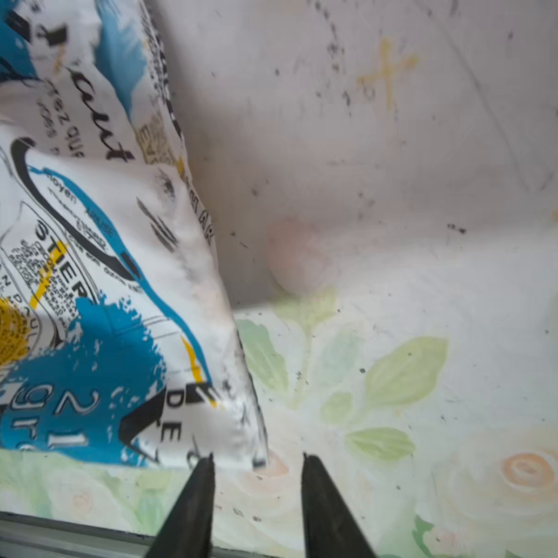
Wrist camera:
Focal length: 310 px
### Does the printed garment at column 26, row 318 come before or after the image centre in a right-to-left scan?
after

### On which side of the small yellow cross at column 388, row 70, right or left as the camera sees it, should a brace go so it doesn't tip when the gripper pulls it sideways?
left

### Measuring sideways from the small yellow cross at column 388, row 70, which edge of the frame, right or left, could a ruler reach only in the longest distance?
left

